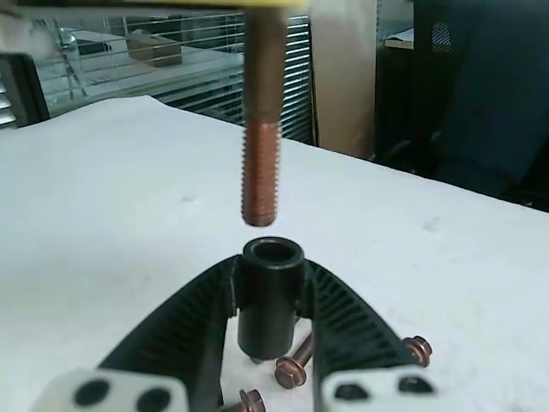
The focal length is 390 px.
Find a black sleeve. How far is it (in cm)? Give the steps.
Pixel: (271, 297)
Endpoints: (242, 292), (298, 306)
Span in pixels = sqrt((298 - 242)^2 + (306 - 292)^2) = 58 px
Actual span: about 1.9 cm
Distance from the camera = focal length * actual span / span in pixels = 390 * 1.9 / 58 = 12.8 cm
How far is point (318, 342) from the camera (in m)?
0.091
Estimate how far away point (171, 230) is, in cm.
39.1
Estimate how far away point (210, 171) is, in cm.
50.8
